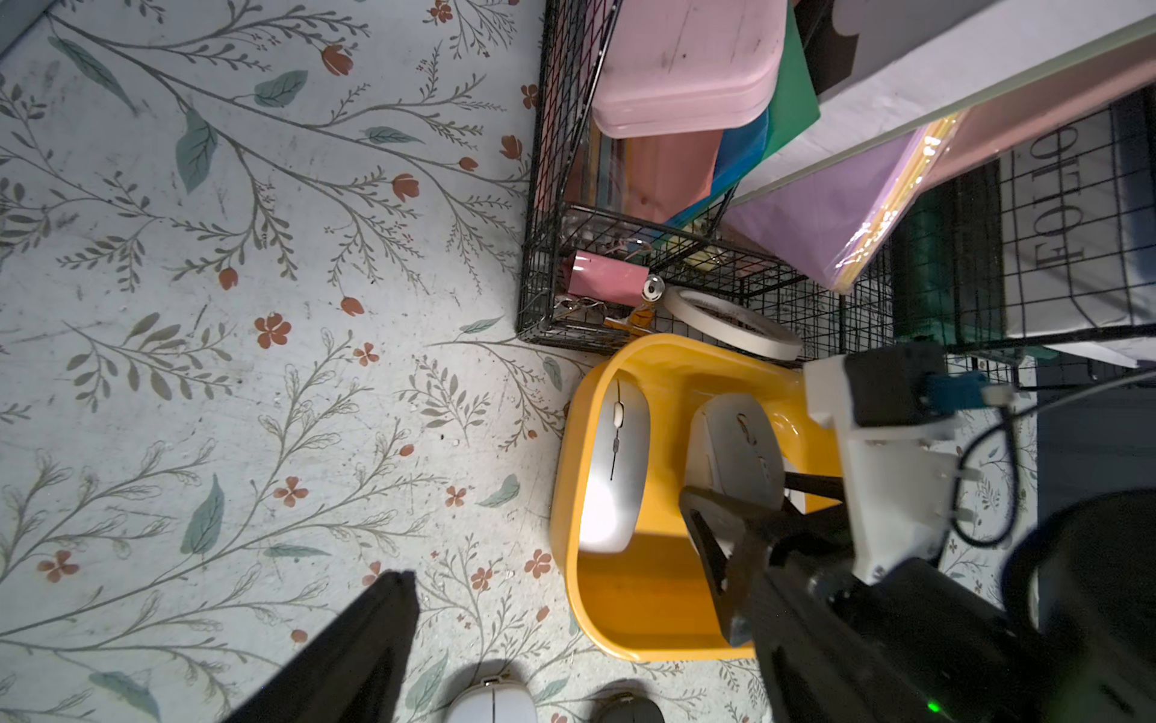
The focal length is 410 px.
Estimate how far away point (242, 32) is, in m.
0.219
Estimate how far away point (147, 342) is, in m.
0.197
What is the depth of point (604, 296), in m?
0.258
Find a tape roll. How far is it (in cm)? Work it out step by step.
Pixel: (748, 335)
Edges: (663, 298), (801, 350)
Size in pixels = sqrt((801 - 663)**2 + (350 - 298)**2) = 147 px
True size ~ 8.7 cm
Depth = focal length * true size / size in pixels = 410 * 8.7 / 147 = 24.3 cm
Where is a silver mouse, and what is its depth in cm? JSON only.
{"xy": [616, 483], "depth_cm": 25.0}
